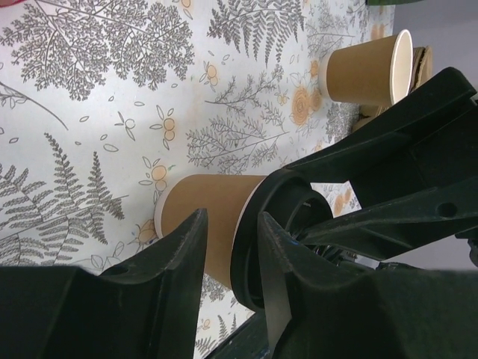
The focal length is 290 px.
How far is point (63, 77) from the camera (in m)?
0.16
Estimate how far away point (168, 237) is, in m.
0.10
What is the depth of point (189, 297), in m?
0.10
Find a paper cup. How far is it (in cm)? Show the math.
Pixel: (369, 72)
Endpoints: (359, 44), (378, 105)
Apparent size = √((378 − 359)² + (105 − 44)²) = 64 px
Physical size ≈ 7.6 cm
Distance = focal length × physical size / apparent size = 290 × 7.6 / 64 = 34.4 cm
